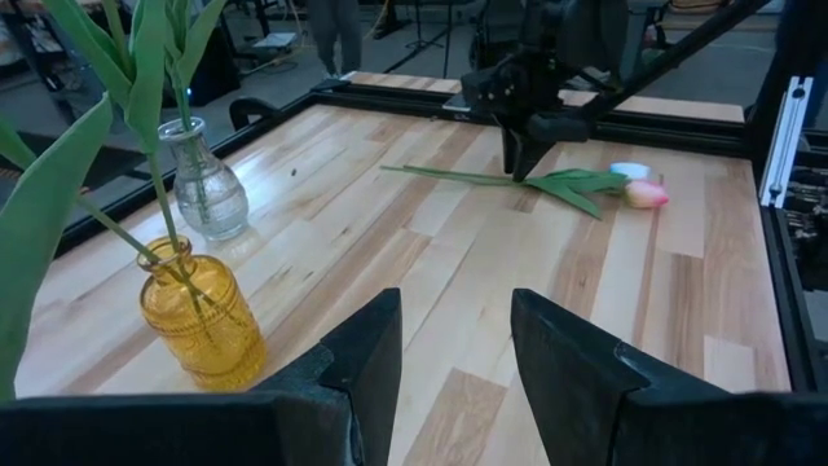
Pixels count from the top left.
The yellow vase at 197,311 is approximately 6.2 centimetres in width.
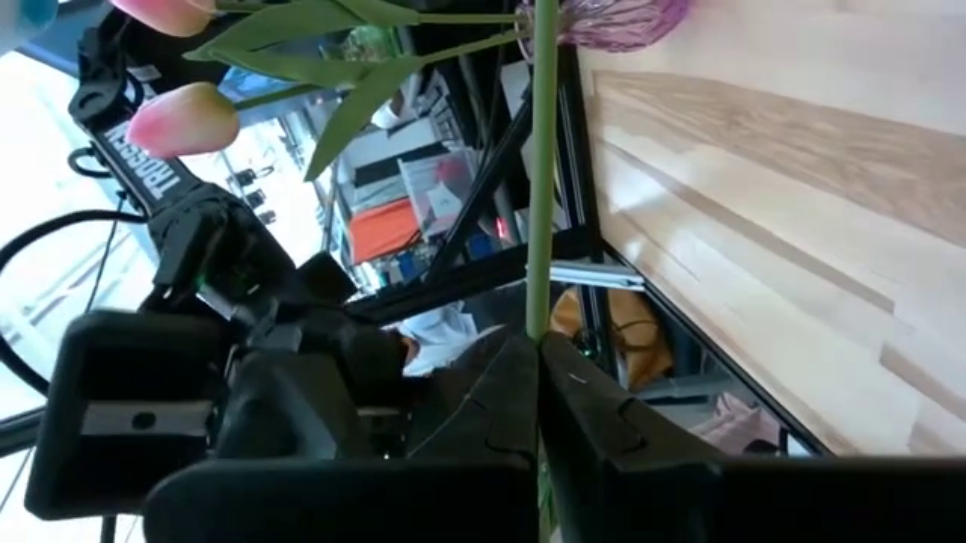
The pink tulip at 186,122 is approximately 2.8 centimetres in width.
